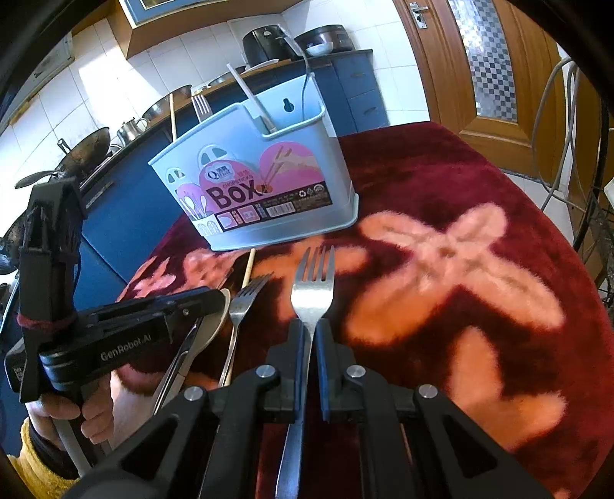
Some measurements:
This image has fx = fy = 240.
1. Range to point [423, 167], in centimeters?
It's about 24.4 cm away.
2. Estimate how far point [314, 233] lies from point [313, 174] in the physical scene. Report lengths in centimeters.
About 6.1 cm, straight-line.
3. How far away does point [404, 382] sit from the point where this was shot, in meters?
Its depth is about 0.101 m.
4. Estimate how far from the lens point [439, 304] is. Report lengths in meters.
Depth: 0.122 m.
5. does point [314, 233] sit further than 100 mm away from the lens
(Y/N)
Y
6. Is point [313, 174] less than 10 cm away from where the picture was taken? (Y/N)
N
